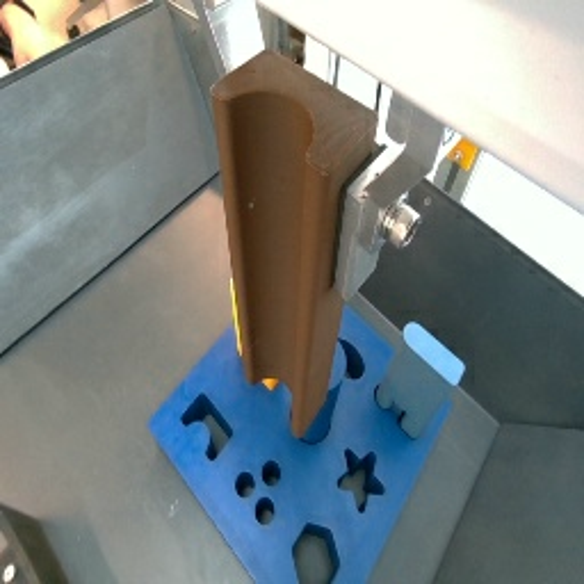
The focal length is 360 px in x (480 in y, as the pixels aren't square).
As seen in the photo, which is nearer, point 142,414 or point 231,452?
point 231,452

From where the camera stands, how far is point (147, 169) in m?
0.531

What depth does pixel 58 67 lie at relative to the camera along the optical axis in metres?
0.473

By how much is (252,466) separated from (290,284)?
232 millimetres

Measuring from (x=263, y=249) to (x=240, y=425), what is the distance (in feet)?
0.805

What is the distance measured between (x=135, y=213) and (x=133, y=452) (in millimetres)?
260

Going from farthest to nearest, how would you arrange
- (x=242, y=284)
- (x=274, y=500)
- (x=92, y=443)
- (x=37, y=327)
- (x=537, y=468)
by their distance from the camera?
(x=37, y=327)
(x=92, y=443)
(x=537, y=468)
(x=274, y=500)
(x=242, y=284)

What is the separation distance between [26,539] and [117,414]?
0.393ft

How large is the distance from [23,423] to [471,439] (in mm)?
524

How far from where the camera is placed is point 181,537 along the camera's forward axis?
36.5 cm

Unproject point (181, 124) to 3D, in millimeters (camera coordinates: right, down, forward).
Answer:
(-164, -198, 559)

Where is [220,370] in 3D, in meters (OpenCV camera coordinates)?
(-0.072, 0.065, 0.392)

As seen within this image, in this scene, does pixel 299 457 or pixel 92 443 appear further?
pixel 92 443

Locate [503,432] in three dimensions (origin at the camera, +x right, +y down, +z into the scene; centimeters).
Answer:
(25.5, 12.3, 41.3)

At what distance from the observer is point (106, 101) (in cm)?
50.2

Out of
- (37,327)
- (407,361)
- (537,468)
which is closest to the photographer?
(407,361)

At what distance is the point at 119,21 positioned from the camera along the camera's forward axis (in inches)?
20.19

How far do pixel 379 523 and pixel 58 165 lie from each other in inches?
19.98

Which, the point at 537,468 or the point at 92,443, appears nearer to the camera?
the point at 537,468

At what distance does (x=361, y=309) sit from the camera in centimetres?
48.9

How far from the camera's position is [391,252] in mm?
449

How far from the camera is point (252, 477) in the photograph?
1.146 feet

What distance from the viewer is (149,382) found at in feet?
1.432
